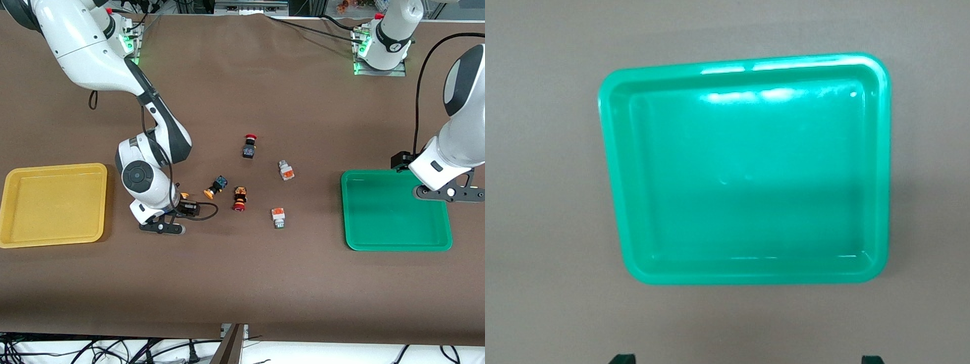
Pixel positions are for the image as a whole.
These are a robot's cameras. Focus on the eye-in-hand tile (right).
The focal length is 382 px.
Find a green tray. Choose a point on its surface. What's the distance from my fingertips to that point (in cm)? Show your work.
Where the fingertips would meet: pixel (750, 363), depth ~ 16.4 cm
Green tray: pixel (613, 157), depth ~ 45.4 cm
Ahead = object depth - fingertip depth = 45.4 - 16.4 = 29.0 cm
Right of the fingertips ~ -18.1 cm
Down from the fingertips ~ -13.7 cm
Distance = sqrt(ahead**2 + right**2 + down**2) = sqrt(29.0**2 + (-18.1)**2 + (-13.7)**2) = 36.8 cm
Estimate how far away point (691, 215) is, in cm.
49.4
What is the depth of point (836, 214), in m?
0.475
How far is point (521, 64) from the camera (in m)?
0.467
